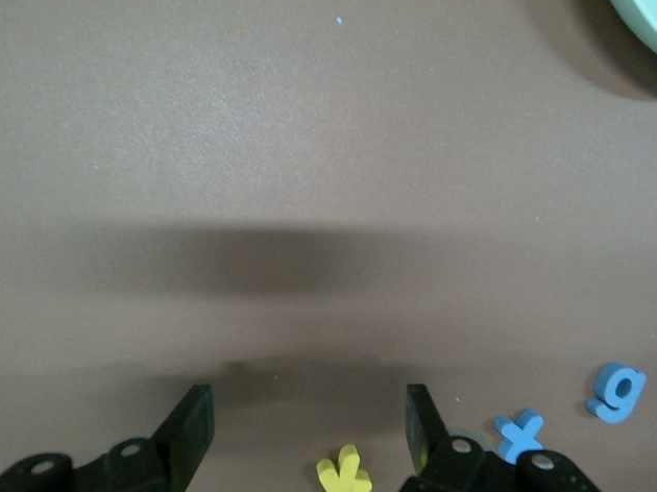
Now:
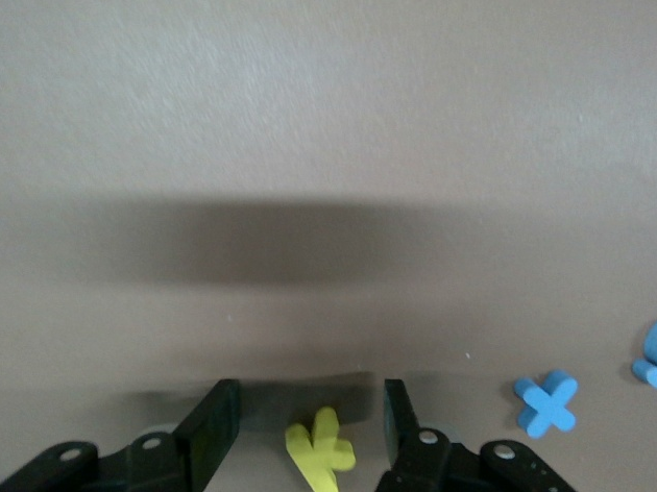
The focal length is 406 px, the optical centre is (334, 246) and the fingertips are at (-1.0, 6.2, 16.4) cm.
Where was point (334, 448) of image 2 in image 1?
[356, 477]
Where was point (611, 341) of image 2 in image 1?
[568, 383]
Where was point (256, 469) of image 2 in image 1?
out of view
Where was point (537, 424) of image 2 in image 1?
[513, 452]
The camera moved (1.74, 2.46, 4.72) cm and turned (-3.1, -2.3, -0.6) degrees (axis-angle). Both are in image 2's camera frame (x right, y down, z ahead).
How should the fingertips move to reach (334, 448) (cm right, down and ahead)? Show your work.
In image 1: (356, 477)
Lens distortion: small
Corrected for the turn = (356, 477) rotated by (3.1, 2.3, 0.6) degrees = (369, 450)
Shift in x = 369 − 334 = 35 px
Pixels from centre = 369 − 334 = 35 px
Depth = (focal length × move right − pixels from centre × move ahead) ÷ shift = (406 × 1.74 − 35 × 4.72) ÷ 35 = (706.44 − 165.2) ÷ 35 = 541.24 ÷ 35 = 15.5 cm
Right of the camera = (x − centre x) × depth ÷ focal length = (334 − 334) × 15.5 ÷ 406 = 0.0 cm
Down from the camera = (y − centre y) × depth ÷ focal length = (448 − 246) × 15.5 ÷ 406 = 7.7 cm
From the fingertips = (right, down, depth) − fingertips = (0.0, 7.7, 15.5) − (-1.0, 6.2, 16.4) = (1.0, 1.5, -0.9) cm
Would closing now pinch that exact spot? maybe
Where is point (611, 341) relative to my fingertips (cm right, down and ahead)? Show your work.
In image 1: (568, 383)
Lens distortion: small
Corrected for the turn = (568, 383) rotated by (3.1, 2.3, 0.6) degrees = (585, 364)
Shift in x = 585 − 611 = -26 px
Pixels from centre = 585 − 334 = 251 px
Depth = (focal length × move right − pixels from centre × move ahead) ÷ shift = (406 × 1.74 − 251 × 4.72) ÷ (-26) = (706.44 − 1184.72) ÷ (-26) = -478.28 ÷ (-26) = 18.4 cm
Right of the camera ≈ 12.7 cm
Down from the camera ≈ 4.3 cm
From the fingertips = (right, down, depth) − fingertips = (12.7, 4.3, 18.4) − (-1.0, 6.2, 16.4) = (13.7, -1.9, 2.0) cm
Would closing now pinch that exact spot? no
